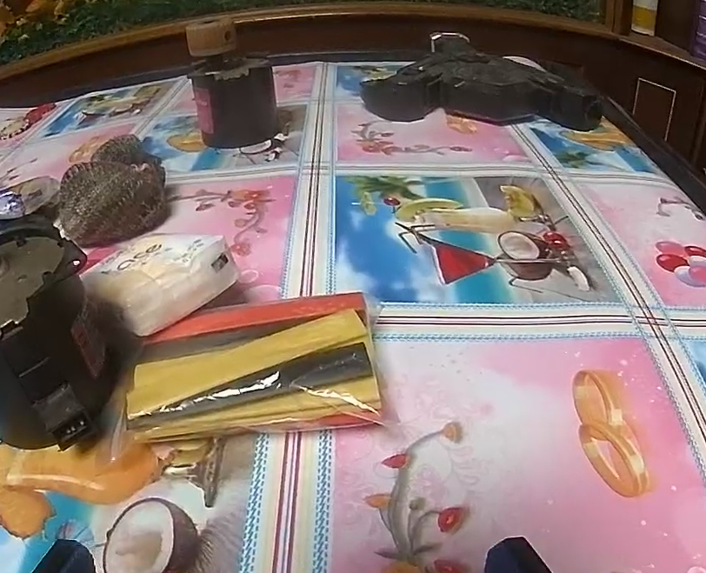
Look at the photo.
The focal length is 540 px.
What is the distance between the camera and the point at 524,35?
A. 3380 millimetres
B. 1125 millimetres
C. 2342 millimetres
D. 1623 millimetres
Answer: B
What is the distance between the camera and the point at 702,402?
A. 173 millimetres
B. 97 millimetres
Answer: A
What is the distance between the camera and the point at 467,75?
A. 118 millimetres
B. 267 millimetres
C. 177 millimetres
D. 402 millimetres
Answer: D
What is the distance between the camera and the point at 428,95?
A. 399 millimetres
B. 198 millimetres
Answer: A
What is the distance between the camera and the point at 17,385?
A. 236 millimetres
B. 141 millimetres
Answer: B
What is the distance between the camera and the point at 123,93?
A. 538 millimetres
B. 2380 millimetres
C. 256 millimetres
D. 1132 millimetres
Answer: A
